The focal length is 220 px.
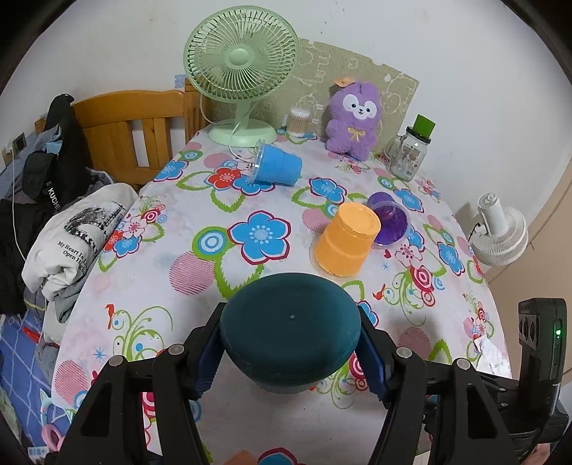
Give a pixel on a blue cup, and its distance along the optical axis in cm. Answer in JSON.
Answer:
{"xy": [277, 166], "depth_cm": 33.8}

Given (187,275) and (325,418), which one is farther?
(187,275)

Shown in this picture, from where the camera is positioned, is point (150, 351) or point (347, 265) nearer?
point (150, 351)

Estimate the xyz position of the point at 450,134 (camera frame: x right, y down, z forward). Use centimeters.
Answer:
(54.6, -38.5, 51.0)

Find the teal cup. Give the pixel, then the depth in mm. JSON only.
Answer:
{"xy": [290, 333], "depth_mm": 86}

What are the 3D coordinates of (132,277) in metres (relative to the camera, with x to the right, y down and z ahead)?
(-0.189, 0.034, 0.218)

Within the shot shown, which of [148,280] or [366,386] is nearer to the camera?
[366,386]

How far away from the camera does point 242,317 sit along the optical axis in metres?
0.09

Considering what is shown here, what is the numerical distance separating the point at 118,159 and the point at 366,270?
2.918 ft

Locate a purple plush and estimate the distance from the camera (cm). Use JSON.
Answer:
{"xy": [354, 120], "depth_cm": 45.8}

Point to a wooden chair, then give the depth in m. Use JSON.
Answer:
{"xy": [132, 125], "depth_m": 0.523}

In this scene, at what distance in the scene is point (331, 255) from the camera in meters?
0.25

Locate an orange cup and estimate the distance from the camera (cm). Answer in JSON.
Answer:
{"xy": [345, 240], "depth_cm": 23.3}

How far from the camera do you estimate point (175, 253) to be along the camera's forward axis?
25.3cm

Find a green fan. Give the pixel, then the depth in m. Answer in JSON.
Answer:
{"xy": [241, 72], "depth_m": 0.296}

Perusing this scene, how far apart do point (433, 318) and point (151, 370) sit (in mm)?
334

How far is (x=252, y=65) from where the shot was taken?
0.29 m

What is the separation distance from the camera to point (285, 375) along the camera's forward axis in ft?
0.25

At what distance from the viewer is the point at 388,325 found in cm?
24.4

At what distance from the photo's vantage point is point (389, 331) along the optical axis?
238 millimetres

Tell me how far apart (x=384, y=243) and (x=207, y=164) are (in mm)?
355

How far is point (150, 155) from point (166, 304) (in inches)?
25.45

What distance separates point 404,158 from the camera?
480mm
